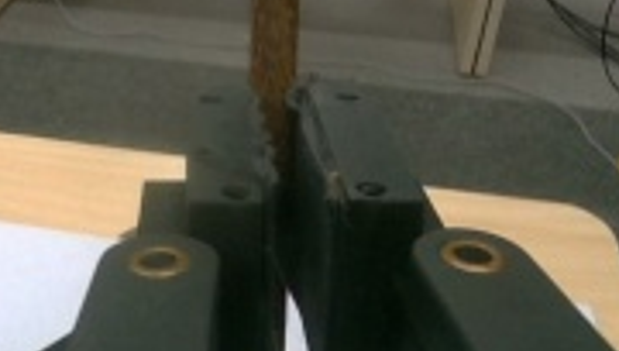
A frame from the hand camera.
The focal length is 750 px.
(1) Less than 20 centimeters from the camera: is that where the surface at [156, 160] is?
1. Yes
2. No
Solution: 2.
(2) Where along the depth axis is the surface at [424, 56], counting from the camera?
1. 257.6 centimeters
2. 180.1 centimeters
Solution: 2.
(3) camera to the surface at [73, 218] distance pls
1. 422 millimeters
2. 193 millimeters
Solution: 1.
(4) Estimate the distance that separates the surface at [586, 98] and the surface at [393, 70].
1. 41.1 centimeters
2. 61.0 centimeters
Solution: 1.
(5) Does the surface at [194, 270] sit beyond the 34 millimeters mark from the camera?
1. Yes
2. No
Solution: 1.
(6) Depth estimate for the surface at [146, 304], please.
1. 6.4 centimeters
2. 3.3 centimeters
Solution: 1.
